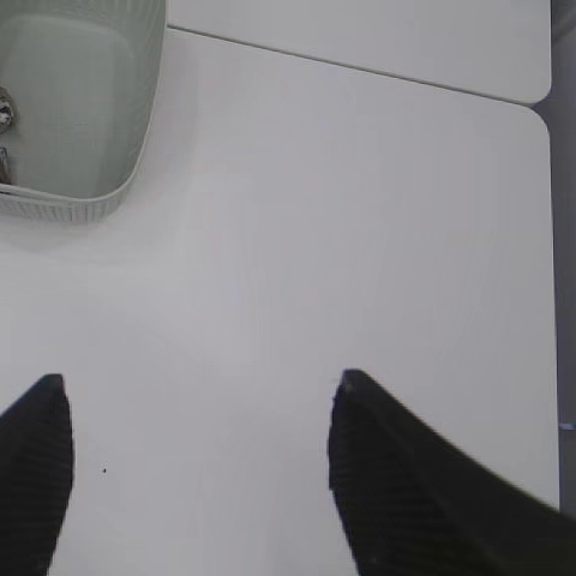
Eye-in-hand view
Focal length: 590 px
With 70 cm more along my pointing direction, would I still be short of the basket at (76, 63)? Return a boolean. False
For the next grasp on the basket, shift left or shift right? Left.
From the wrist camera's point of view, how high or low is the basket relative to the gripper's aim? Up: 2.2 cm.
